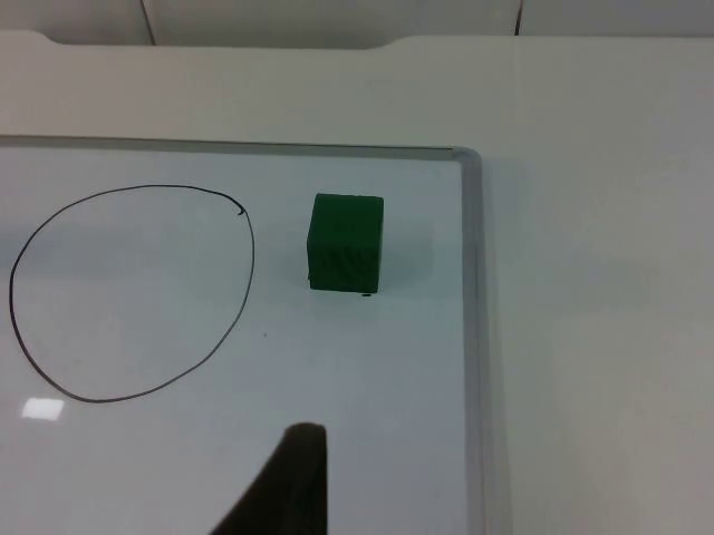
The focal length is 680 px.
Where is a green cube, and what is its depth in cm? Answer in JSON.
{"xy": [346, 225], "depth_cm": 46.0}
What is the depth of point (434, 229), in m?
0.53
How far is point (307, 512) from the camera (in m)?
0.09
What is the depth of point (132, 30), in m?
0.76
